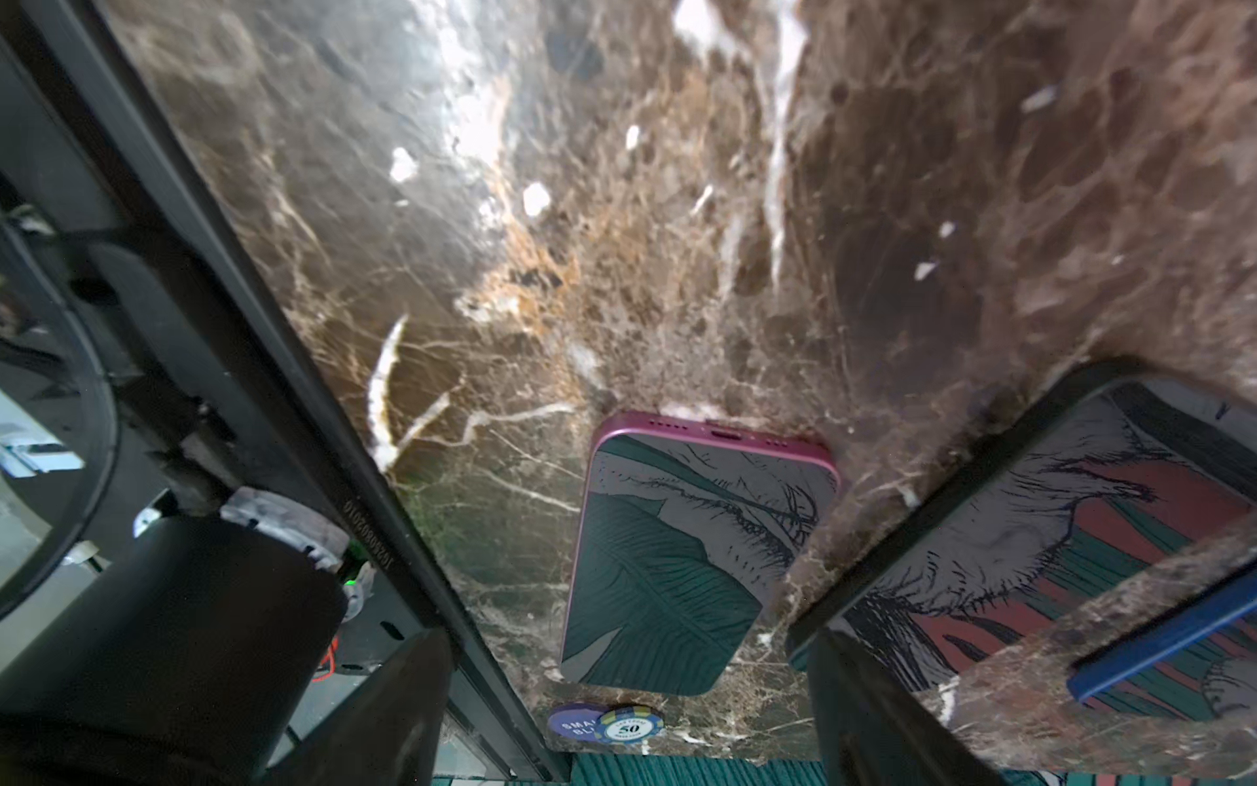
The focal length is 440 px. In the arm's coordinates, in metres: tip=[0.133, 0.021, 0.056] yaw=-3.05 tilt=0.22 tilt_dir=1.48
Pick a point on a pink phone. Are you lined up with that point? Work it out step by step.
Pink phone: at (709, 500)
Spot straight below the gripper: (632, 484)
Gap right in the image ≈ 0.024 m
Gap up in the image ≈ -0.005 m
Image right, in the arm's axes = (cos(yaw), sin(yaw)) = (cos(-3.05), sin(-3.05)) = (-0.996, -0.091)
Image up, in the arm's axes = (-sin(yaw), cos(yaw)) = (0.091, -0.996)
Move = gap right × image right + gap up × image up = 0.024 × (-0.996, -0.091) + (-0.005) × (0.091, -0.996) = (-0.024, 0.003) m
New position = tip + move = (0.133, 0.021) + (-0.024, 0.003) = (0.109, 0.024) m
Distance to move = √((-0.024)² + 0.003²) = 0.024 m
Lined up (within 0.02 m)? 0.024 ≥ 0.02, so no
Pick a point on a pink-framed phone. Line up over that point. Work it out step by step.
Pink-framed phone: at (792, 454)
Spot straight below the gripper: (632, 484)
Gap right in the image ≈ 0.044 m
Gap up in the image ≈ 0.014 m
Image right, in the arm's axes = (cos(yaw), sin(yaw)) = (cos(-3.05), sin(-3.05)) = (-0.996, -0.091)
Image up, in the arm's axes = (-sin(yaw), cos(yaw)) = (0.091, -0.996)
Move = gap right × image right + gap up × image up = 0.044 × (-0.996, -0.091) + 0.014 × (0.091, -0.996) = (-0.043, -0.018) m
New position = tip + move = (0.133, 0.021) + (-0.043, -0.018) = (0.090, 0.003) m
Distance to move = √((-0.043)² + (-0.018)²) = 0.047 m
Lined up before the move (within 0.02 m)? 0.047 ≥ 0.02, so no
